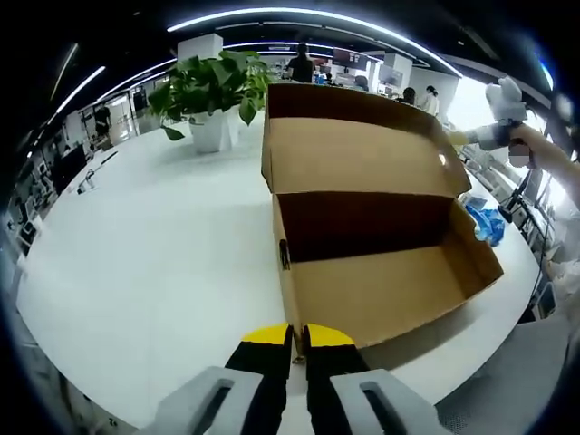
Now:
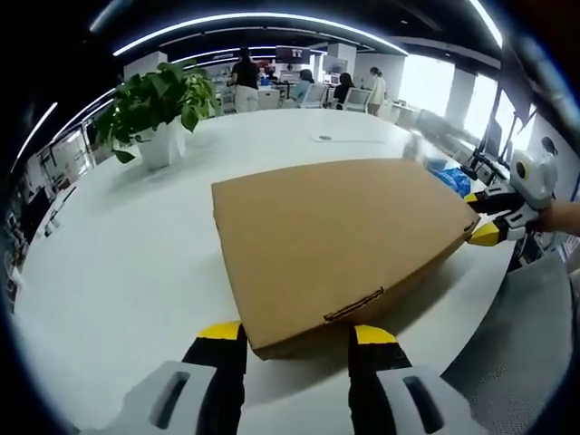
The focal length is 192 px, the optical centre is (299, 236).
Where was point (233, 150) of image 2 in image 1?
hidden
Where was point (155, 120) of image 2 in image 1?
[211, 106]
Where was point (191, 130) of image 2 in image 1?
[248, 122]
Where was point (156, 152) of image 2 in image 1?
[207, 136]
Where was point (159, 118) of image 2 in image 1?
[216, 105]
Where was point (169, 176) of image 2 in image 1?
[218, 162]
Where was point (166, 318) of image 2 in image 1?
[198, 305]
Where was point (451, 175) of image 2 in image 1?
[488, 216]
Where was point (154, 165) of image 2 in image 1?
[204, 148]
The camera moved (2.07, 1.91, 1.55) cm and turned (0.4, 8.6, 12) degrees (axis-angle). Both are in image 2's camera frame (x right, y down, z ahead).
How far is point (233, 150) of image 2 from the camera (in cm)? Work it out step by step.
Match in image 1: hidden, so can't triangulate
Depth ≈ 45.2 cm
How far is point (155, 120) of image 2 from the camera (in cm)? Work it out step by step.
Match in image 1: (211, 106)
Lens distortion: too large to triangulate
Depth ≈ 28.0 cm
